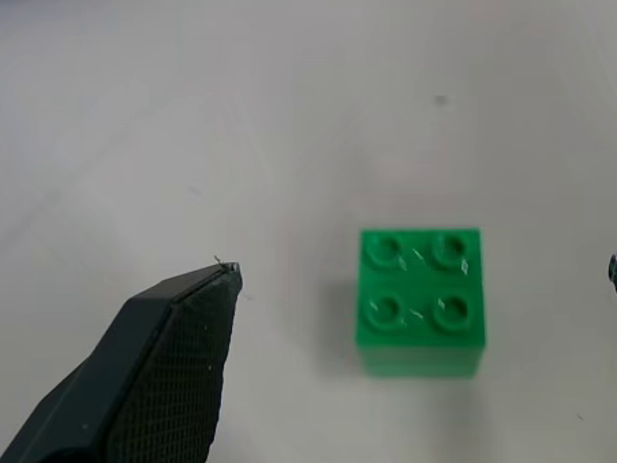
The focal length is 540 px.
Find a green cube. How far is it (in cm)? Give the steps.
Position in the image: (419, 302)
Opposite edges: (358, 302), (483, 302)
Span in pixels = 483 - 358 = 125 px
Real span: about 3.1 cm
Depth = focal length * real span / span in pixels = 540 * 3.1 / 125 = 13.4 cm
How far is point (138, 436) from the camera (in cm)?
6.2
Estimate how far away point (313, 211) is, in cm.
18.1
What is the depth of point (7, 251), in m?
0.187
